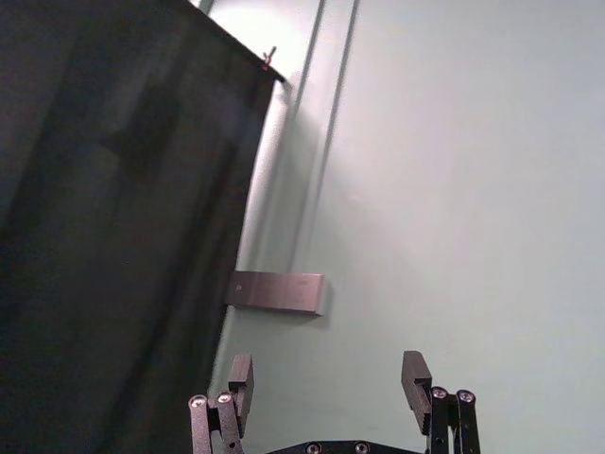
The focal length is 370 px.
Looking through the camera, the spot at x=293, y=77 is about 117cm away.
Looking through the camera, the spot at x=555, y=356 is about 61cm away.
Looking through the camera, the spot at x=380, y=83 is about 100cm away.
Looking through the camera, the spot at x=383, y=149 is about 92cm away.
